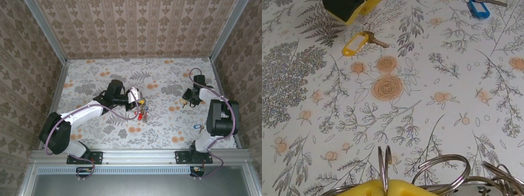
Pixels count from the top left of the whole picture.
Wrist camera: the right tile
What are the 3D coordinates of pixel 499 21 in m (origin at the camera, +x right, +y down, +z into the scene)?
(0.148, -0.107, 0.393)

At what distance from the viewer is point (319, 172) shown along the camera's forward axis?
29.2 cm

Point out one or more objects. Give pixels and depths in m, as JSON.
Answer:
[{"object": "blue-tagged key", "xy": [478, 7], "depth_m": 0.414}]

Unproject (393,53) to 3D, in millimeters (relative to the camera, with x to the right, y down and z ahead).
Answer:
(0, -62, 384)

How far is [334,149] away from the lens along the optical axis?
1.003 feet

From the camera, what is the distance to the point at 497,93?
0.322 m

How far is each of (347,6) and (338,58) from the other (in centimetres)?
8.4

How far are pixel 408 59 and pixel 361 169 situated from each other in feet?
0.527

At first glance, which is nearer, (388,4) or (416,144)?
(416,144)

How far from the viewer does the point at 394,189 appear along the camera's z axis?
82 mm

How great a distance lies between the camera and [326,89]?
0.359 metres

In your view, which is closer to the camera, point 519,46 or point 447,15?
point 519,46

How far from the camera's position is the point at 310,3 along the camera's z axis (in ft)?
1.598

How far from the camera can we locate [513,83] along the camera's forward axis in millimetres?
328

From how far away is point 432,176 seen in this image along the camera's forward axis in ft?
0.900

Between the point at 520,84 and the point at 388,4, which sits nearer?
the point at 520,84

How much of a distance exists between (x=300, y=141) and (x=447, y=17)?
0.270m

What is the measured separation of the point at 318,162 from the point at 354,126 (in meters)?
0.056
